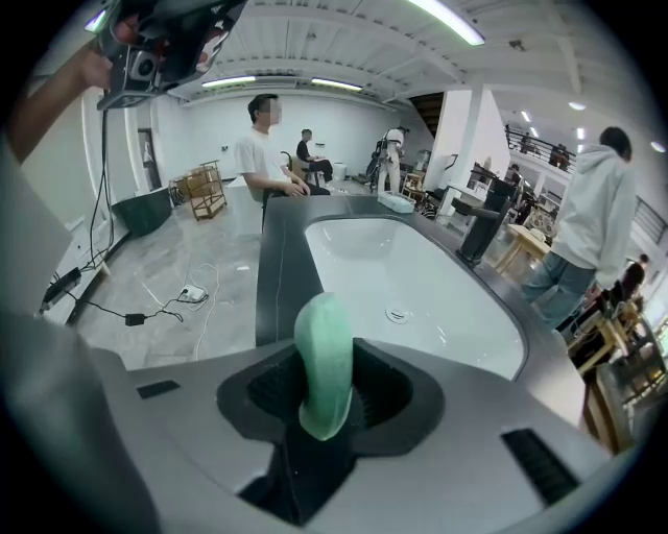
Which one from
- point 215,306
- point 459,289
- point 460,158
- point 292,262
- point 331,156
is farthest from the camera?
point 331,156

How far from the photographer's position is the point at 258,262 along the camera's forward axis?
4.413 feet

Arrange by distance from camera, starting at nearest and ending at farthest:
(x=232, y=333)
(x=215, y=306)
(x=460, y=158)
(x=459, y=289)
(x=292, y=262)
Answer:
(x=292, y=262) < (x=459, y=289) < (x=232, y=333) < (x=215, y=306) < (x=460, y=158)

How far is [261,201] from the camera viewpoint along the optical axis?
112.5 cm

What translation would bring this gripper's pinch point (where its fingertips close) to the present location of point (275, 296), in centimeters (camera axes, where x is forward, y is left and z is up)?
(7.5, 6.6, 1.2)

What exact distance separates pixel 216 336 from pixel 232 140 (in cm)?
521.0

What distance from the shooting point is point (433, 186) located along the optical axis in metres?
3.040

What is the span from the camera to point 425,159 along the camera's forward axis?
344.8 centimetres

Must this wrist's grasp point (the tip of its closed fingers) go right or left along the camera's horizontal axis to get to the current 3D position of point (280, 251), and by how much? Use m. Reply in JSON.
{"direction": "left", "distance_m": 0.084}

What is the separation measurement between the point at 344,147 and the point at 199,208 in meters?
4.484

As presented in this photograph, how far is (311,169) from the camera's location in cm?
289.8

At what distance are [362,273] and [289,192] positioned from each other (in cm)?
94.8

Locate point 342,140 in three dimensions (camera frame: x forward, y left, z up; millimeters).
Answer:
(4175, -254, 3877)

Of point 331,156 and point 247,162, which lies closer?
point 247,162

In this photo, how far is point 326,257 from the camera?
370 mm

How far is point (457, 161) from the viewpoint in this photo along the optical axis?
1.972 meters

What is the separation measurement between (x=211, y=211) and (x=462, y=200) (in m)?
2.744

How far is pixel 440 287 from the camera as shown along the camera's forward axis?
304 millimetres

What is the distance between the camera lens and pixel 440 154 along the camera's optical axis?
8.448 ft

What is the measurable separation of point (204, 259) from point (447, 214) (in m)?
3.641

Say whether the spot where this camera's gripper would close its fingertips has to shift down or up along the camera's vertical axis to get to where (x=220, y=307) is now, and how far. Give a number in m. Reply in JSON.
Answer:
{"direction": "down", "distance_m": 0.257}

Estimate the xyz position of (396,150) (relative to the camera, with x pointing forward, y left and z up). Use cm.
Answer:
(246.5, -115.6, 212.7)

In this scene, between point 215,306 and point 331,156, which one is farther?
point 331,156

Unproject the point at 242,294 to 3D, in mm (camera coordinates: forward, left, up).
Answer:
(1050, 683, -234)

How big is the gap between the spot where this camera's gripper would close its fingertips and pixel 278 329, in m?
0.069

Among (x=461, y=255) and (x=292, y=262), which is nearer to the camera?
(x=292, y=262)

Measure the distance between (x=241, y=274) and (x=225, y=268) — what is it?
0.634 ft
